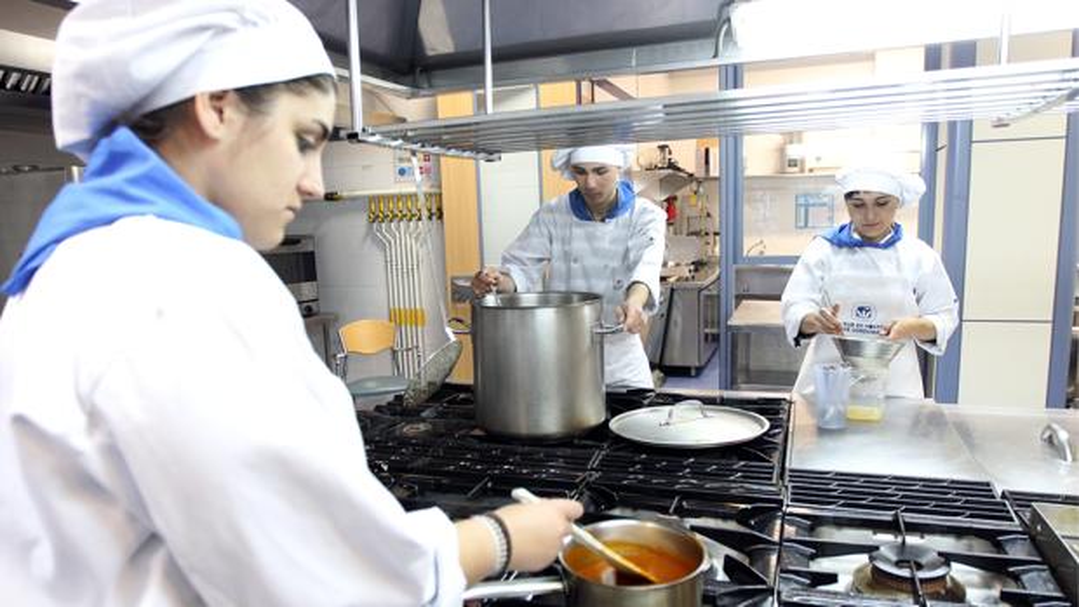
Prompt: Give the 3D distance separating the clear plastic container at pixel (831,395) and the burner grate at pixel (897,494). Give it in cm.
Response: They're about 47.5 centimeters apart.

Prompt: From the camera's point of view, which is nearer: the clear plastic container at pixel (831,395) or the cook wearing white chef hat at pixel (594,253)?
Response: I'd say the clear plastic container.

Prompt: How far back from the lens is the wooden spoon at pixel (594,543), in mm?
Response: Roughly 1430 millimeters.

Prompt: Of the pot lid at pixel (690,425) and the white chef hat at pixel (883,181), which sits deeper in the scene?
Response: I think the white chef hat.

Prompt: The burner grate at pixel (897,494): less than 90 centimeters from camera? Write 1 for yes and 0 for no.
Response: 0

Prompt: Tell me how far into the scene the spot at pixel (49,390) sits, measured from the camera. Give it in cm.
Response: The camera is 109.7 centimeters from the spot at pixel (49,390).

